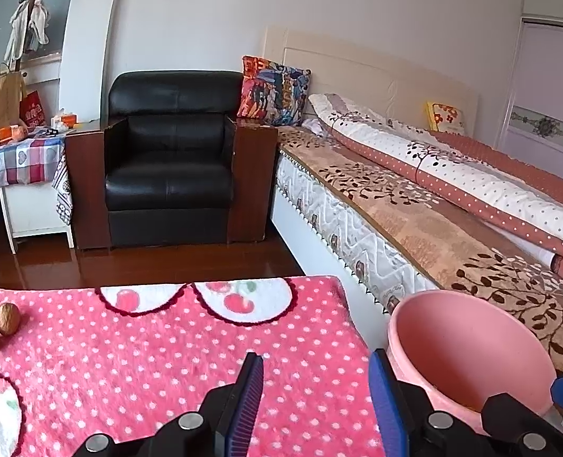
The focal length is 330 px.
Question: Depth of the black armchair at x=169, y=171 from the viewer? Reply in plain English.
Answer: Along the camera's viewing axis, the black armchair at x=169, y=171 is 4.3 ft out.

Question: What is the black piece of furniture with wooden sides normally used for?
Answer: Sitting on.

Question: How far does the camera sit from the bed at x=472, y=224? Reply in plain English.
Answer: The range from the camera to the bed at x=472, y=224 is 2.3 ft.

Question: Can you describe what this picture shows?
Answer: A bedroom with a dark armchair beside a bed, and in front a surface covered in pink polka-dot cloth with a gripper and a pink container near it.

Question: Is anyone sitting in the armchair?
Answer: No, the armchair is empty.

